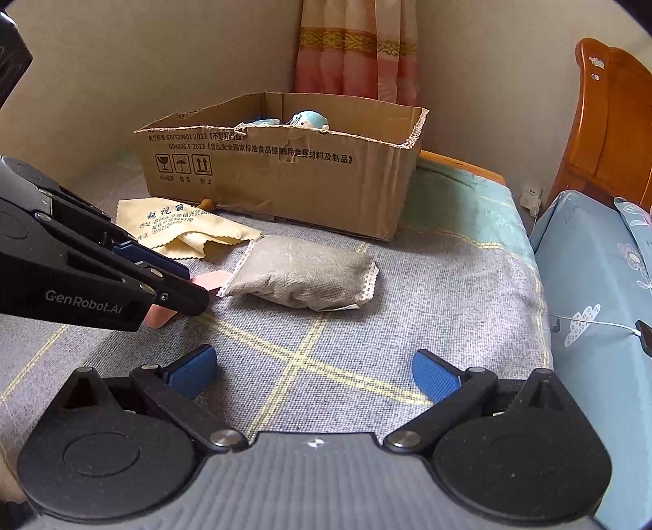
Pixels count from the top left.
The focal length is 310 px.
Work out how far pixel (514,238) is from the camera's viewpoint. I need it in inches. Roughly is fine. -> 10
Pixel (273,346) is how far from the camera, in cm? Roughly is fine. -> 16
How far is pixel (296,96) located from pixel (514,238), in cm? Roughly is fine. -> 35
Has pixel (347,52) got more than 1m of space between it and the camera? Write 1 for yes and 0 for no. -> 0
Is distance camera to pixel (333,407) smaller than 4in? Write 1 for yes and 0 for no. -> 0
